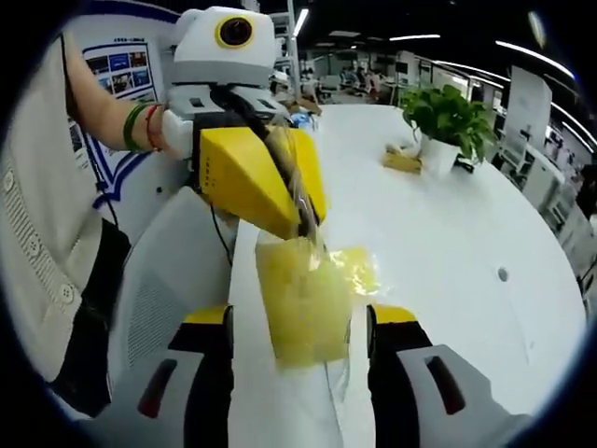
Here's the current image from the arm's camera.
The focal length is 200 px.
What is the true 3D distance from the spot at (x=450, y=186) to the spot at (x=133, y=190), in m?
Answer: I get 2.011 m.
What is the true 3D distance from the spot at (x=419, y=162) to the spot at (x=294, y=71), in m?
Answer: I get 1.833 m.
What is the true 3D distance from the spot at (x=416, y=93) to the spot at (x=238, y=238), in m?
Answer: I get 0.705 m.
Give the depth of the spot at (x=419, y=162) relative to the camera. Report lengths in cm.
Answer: I'd say 54.1 cm.
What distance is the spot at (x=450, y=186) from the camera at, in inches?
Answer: Around 20.1 in.
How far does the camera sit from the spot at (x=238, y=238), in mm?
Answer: Approximately 433 mm.
